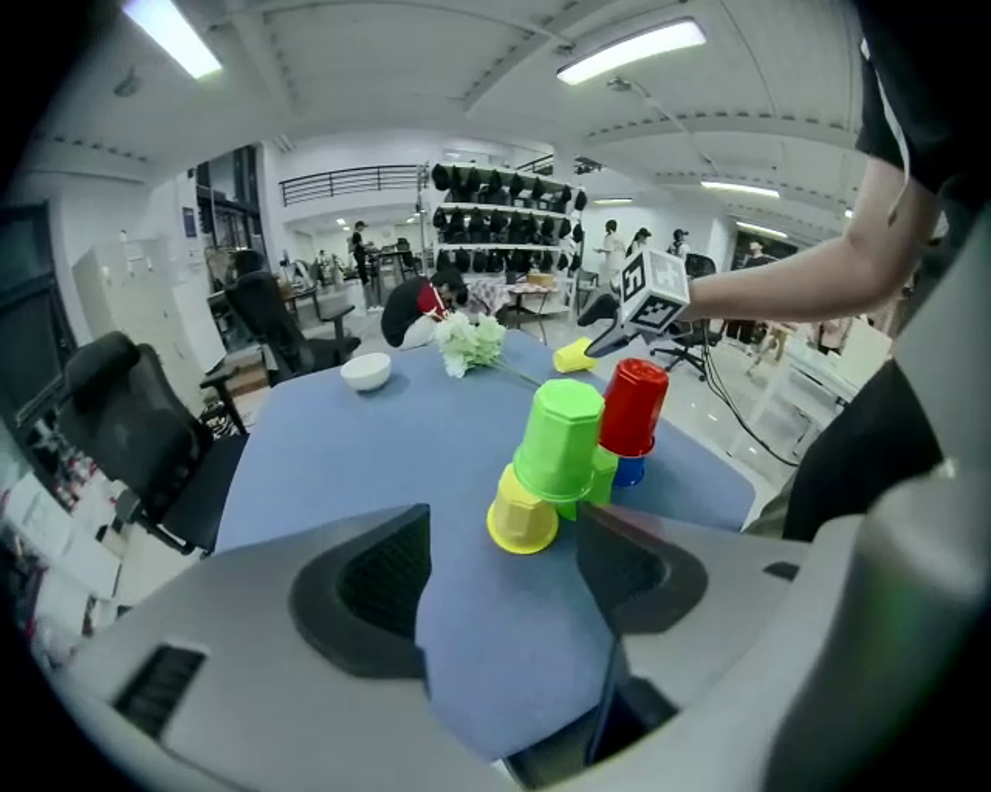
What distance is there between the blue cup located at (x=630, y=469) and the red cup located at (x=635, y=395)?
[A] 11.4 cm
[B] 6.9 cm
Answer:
A
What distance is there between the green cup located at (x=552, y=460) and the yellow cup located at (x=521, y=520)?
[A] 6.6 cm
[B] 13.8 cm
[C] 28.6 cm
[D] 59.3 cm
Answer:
A
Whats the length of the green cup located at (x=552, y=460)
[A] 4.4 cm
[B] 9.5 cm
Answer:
B
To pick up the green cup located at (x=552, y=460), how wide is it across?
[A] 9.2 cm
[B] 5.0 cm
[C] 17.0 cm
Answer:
B
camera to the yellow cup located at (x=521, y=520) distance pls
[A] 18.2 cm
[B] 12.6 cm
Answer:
A
